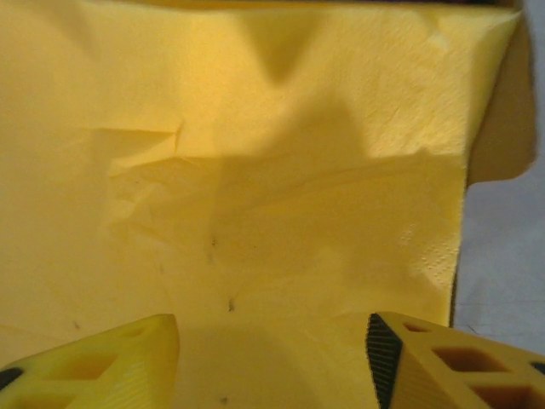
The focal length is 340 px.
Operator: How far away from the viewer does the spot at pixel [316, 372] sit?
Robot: Roughly 12cm from the viewpoint.
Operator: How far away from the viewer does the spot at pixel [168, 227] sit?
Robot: Roughly 13cm from the viewpoint.
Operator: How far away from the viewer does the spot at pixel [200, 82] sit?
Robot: Roughly 11cm from the viewpoint.
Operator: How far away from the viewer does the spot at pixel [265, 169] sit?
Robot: Roughly 12cm from the viewpoint.
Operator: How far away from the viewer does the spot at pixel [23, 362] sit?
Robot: Roughly 7cm from the viewpoint.
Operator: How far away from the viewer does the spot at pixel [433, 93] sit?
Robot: Roughly 10cm from the viewpoint.
